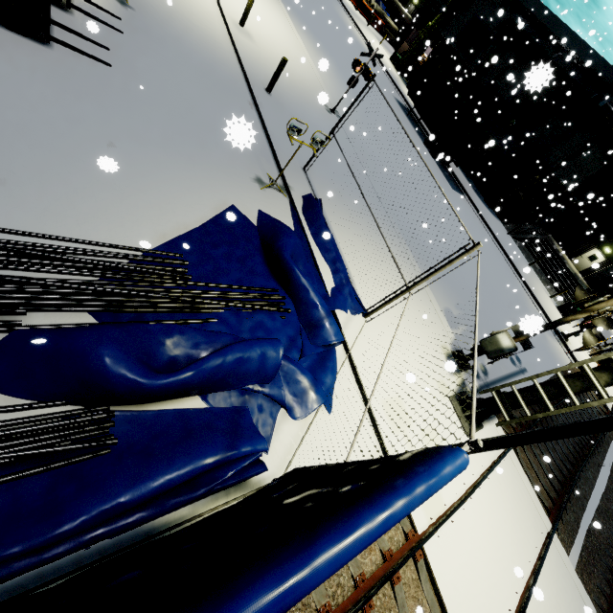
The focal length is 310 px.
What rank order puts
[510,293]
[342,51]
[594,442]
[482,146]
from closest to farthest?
[594,442] < [510,293] < [482,146] < [342,51]

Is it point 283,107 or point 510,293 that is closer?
point 283,107

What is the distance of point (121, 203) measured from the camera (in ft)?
17.4

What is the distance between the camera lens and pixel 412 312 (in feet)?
30.9

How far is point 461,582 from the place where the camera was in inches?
219

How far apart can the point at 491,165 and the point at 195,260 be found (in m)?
24.4

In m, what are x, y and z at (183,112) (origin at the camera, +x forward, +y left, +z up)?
(7.62, 3.06, 4.82)

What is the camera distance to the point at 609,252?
31781mm

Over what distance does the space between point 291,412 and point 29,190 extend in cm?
523

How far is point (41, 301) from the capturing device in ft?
12.4

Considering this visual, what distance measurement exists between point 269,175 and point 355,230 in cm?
314

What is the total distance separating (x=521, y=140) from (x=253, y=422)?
32906 mm

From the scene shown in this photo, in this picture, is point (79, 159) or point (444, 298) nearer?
point (79, 159)

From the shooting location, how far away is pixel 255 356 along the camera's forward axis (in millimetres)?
4844

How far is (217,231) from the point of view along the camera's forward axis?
6.30 m

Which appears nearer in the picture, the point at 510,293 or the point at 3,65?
the point at 3,65

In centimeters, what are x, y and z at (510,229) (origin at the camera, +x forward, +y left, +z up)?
(2791, -1853, 702)

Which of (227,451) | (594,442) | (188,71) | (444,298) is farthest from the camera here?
(594,442)

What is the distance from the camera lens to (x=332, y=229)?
8938 millimetres

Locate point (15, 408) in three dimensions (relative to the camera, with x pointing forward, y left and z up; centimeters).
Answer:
(321, 305, -107)

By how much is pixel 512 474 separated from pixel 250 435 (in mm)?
8100

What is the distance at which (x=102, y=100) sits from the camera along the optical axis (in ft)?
20.4

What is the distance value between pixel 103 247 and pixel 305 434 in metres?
4.36
